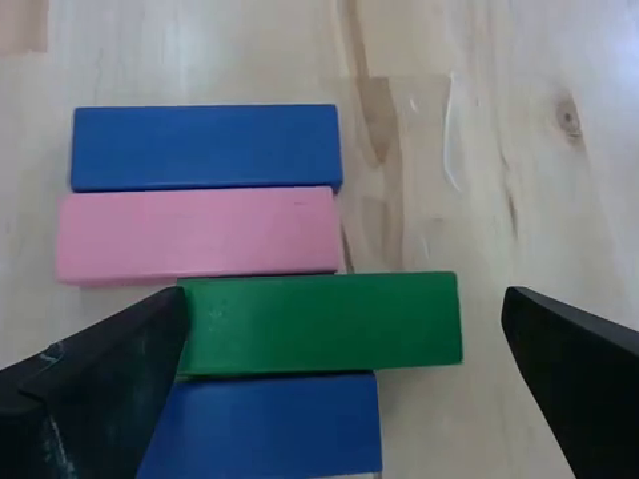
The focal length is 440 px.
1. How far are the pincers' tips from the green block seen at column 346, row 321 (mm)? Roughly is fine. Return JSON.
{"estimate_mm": 5}
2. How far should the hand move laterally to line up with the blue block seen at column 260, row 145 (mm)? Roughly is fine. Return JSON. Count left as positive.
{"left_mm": 25}
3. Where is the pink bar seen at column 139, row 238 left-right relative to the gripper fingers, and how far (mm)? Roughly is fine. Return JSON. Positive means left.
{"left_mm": 56}
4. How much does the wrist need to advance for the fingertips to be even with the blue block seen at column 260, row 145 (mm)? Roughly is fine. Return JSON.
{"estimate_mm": 27}
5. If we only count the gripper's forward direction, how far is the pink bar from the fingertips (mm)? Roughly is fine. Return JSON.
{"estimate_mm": 10}
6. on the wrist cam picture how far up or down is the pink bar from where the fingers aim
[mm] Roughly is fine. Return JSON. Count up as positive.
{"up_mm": 15}
